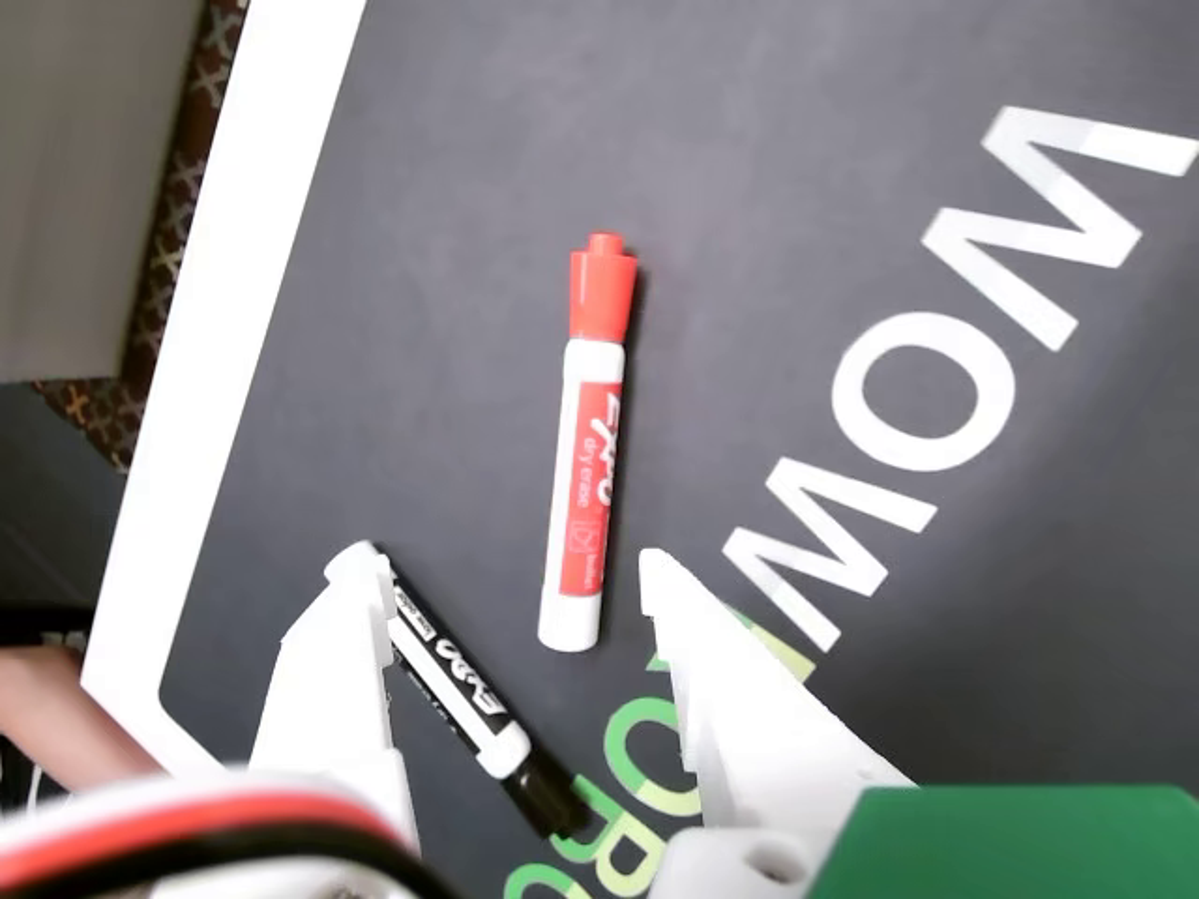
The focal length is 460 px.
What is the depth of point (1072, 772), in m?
0.133
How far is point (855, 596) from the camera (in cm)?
15.0
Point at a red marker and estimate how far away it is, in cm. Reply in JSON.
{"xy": [583, 467], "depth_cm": 16.4}
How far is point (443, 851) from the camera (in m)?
0.236
